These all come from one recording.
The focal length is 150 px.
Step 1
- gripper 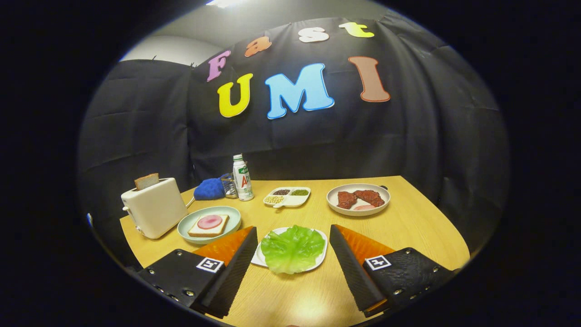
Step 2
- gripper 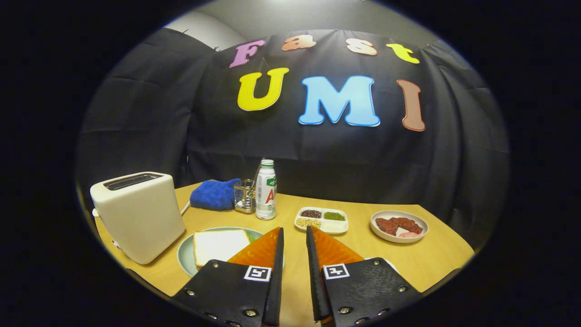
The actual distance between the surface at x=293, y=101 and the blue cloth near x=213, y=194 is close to 569 millimeters.
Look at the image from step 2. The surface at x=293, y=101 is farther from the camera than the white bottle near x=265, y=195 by 228 millimeters.
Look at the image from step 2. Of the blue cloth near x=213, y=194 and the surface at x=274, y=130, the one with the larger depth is the surface at x=274, y=130.
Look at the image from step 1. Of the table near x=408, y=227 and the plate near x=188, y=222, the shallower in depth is the table.
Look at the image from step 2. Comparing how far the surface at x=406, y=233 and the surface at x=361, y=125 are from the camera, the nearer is the surface at x=406, y=233.
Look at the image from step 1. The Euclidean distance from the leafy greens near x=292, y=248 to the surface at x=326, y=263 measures 70 millimeters.
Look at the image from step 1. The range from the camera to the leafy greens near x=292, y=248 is 224 millimeters.
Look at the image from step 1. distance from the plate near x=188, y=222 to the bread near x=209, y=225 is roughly 105 millimeters
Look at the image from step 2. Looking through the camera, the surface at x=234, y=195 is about 448 millimeters away.
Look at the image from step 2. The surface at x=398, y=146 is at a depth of 510 millimeters.
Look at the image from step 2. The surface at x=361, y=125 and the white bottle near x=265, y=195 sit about 480 millimeters from each other.
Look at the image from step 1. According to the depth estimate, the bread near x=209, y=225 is 298 millimeters from the camera.
